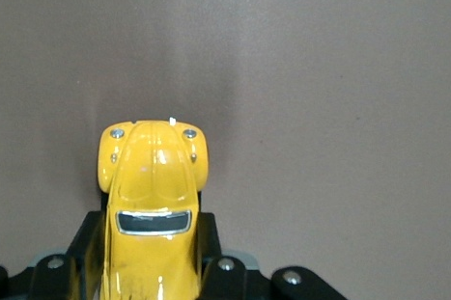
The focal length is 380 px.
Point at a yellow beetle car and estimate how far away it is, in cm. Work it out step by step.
Pixel: (152, 161)
Opposite edges: (105, 223), (196, 223)
Span in pixels = 196 − 105 = 91 px
True span ≈ 3.4 cm
Depth = focal length × true span / span in pixels = 380 × 3.4 / 91 = 14.2 cm
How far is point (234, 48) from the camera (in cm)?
17.3
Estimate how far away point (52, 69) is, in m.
0.170
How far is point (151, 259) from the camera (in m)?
0.134
